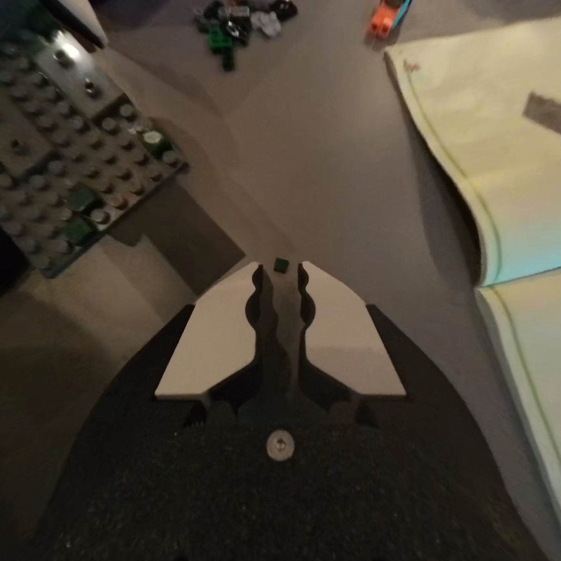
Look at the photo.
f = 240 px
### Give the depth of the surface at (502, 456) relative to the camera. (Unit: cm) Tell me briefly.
13.2 centimeters, roughly.

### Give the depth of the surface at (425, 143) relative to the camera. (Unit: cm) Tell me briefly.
16.7 centimeters, roughly.

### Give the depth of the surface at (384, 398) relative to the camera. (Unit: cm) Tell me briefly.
6.2 centimeters, roughly.

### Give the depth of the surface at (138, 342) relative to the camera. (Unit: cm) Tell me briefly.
14.3 centimeters, roughly.

